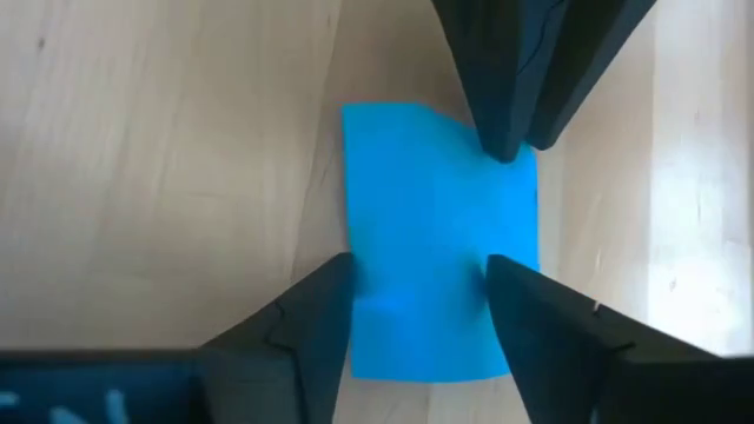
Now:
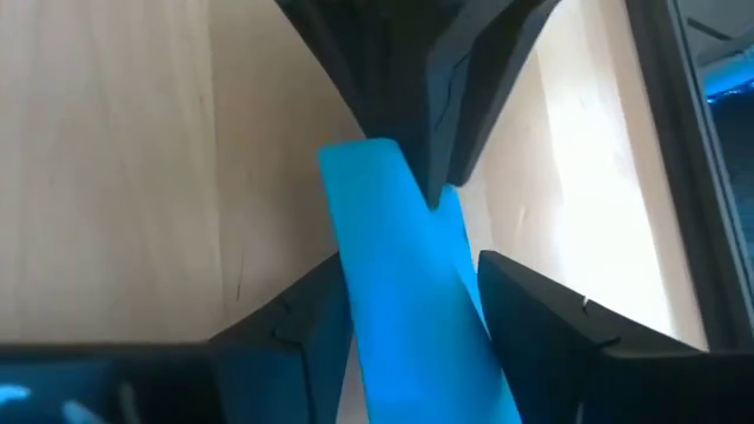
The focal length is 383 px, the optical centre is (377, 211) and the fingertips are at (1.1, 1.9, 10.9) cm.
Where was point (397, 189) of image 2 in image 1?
[444, 151]
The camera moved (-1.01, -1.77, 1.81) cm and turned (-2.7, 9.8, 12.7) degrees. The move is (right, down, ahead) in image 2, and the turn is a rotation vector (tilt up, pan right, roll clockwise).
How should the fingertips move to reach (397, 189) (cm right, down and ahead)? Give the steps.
Match in image 1: (444, 151)
Lens distortion: small
Corrected for the turn = (444, 151) rotated by (2.7, -9.8, -12.7) degrees = (362, 127)
Parallax in y = 127 − 189 = -62 px
Pixels from centre = 127 − 211 = -84 px
Depth = (focal length × move down − pixels from centre × move ahead) / parallax = (383 × (-1.77) − (-84) × 1.81) / (-62) = (-677.91 − (-152.04)) / (-62) = -525.87 / (-62) = 8.5 cm
Right of the camera = (x − centre x) × depth / focal length = (397 − 377) × 8.5 / 383 = 0.4 cm
Down from the camera = (y − centre y) × depth / focal length = (189 − 211) × 8.5 / 383 = -0.5 cm
Offset = (right, down, depth) − fingertips = (0.4, -0.5, 8.5) − (1.1, 1.9, 10.9) = (-0.7, -2.4, -2.4) cm
If I closed now, would that point be between the fingertips? no
